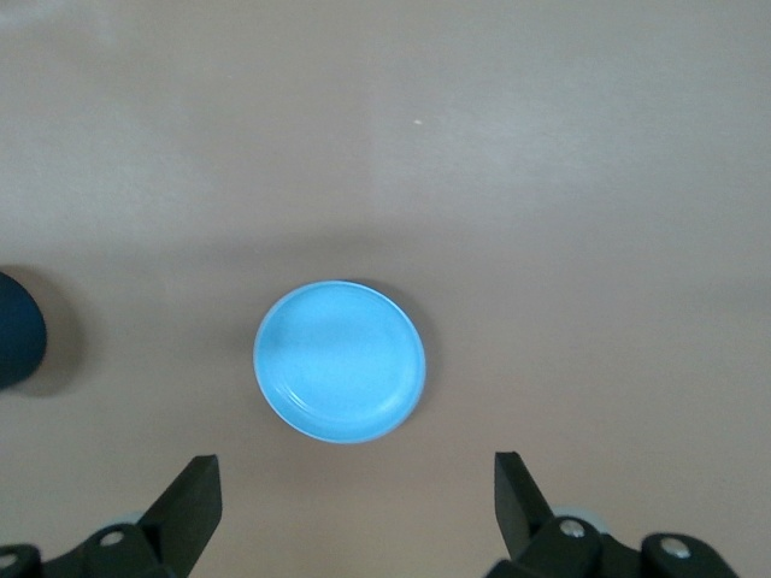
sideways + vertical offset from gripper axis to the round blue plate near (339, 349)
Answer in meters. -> Shift 0.04 m left and 0.05 m down.
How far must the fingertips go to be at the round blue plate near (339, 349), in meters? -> 0.39 m from the fingertips.
